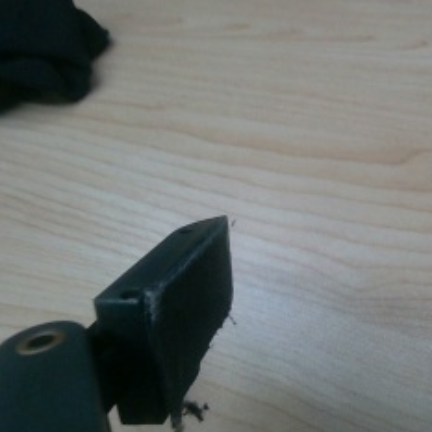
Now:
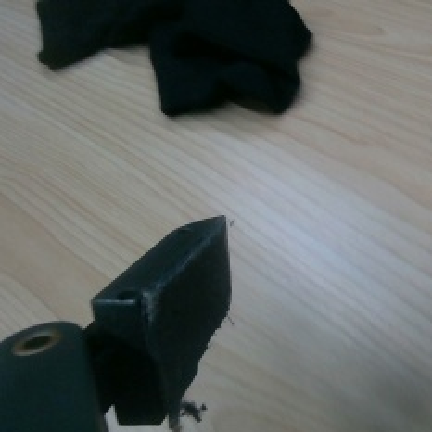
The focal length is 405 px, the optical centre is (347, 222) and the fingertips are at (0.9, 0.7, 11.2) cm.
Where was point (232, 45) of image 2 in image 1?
[8, 45]
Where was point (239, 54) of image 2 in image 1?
[18, 52]
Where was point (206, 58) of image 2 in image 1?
out of view
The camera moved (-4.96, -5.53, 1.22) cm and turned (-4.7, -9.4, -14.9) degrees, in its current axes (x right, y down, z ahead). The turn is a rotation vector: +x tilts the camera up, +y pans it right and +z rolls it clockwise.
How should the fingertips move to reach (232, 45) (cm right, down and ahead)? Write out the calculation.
In image 1: (8, 45)
Lens distortion: small
Corrected for the turn = (8, 45) rotated by (4.7, 9.4, 14.9) degrees = (150, -44)
Disparity in y = -44 - 45 = -89 px
Pixels from centre = -44 - 222 = -266 px
Depth = (focal length · move down - pixels from centre · move ahead) / disparity = (405 · (-5.53) - (-266) · 1.22) / (-89) = (-2239.65 - (-324.52)) / (-89) = -1915.13 / (-89) = 21.5 cm
Right of the camera = (x - centre x) · depth / focal length = (232 - 347) · 21.5 / 405 = -6.1 cm
Down from the camera = (y - centre y) · depth / focal length = (45 - 222) · 21.5 / 405 = -9.4 cm
Offset = (right, down, depth) - fingertips = (-6.1, -9.4, 21.5) - (0.9, 0.7, 11.2) = (-7.0, -10.1, 10.3) cm
Between the fingers? no
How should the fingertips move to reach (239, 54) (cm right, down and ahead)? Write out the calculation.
In image 1: (18, 52)
Lens distortion: small
Corrected for the turn = (18, 52) rotated by (4.7, 9.4, 14.9) degrees = (157, -36)
Disparity in y = -36 - 54 = -90 px
Pixels from centre = -36 - 222 = -258 px
Depth = (focal length · move down - pixels from centre · move ahead) / disparity = (405 · (-5.53) - (-258) · 1.22) / (-90) = (-2239.65 - (-314.76)) / (-90) = -1924.89 / (-90) = 21.4 cm
Right of the camera = (x - centre x) · depth / focal length = (239 - 347) · 21.4 / 405 = -5.7 cm
Down from the camera = (y - centre y) · depth / focal length = (54 - 222) · 21.4 / 405 = -8.9 cm
Offset = (right, down, depth) - fingertips = (-5.7, -8.9, 21.4) - (0.9, 0.7, 11.2) = (-6.6, -9.6, 10.2) cm
Between the fingers? no
